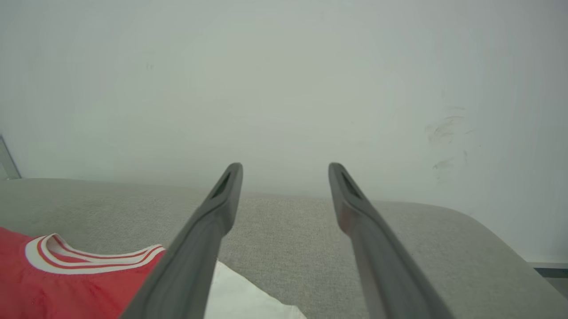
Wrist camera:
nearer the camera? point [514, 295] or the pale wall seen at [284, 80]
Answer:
Point [514, 295].
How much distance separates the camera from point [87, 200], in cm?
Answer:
39.2 centimetres.
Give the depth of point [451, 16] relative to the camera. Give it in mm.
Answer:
432 millimetres.
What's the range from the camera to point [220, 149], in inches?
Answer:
23.7 inches.
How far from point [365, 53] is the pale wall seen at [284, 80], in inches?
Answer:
7.6 inches.
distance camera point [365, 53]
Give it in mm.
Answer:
477 millimetres.
